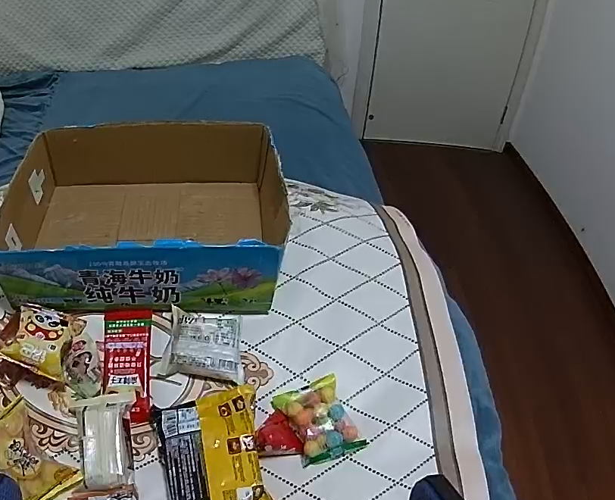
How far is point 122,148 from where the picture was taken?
0.559m

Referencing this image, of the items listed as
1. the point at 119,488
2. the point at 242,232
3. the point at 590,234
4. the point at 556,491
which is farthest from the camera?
the point at 590,234

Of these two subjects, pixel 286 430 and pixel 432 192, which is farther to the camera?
pixel 432 192

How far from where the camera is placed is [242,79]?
1433 mm

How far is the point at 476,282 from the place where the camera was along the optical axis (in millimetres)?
1627

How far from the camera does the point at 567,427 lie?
4.172ft

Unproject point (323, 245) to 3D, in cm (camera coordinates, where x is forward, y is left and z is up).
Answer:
(58.9, -2.0, 0.7)

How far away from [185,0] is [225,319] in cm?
129.9

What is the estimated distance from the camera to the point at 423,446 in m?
0.429

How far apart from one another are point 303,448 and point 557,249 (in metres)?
1.835

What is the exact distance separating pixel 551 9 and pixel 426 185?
1047 millimetres

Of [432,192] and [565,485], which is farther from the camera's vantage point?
[432,192]

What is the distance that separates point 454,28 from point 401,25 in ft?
0.793

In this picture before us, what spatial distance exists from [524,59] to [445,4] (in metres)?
0.503

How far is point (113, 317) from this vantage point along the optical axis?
470 mm

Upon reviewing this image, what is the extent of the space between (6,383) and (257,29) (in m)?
1.424

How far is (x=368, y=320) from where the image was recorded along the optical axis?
52.5cm

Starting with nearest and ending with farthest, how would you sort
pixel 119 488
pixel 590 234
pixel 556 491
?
pixel 119 488 → pixel 556 491 → pixel 590 234

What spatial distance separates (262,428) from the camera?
43.0 cm

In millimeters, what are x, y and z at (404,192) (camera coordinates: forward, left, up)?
(1908, -410, 249)

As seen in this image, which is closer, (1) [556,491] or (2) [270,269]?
(2) [270,269]

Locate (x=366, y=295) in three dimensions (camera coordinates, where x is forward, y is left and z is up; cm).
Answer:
(54.7, -7.1, -5.2)

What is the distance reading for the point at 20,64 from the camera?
1294 mm
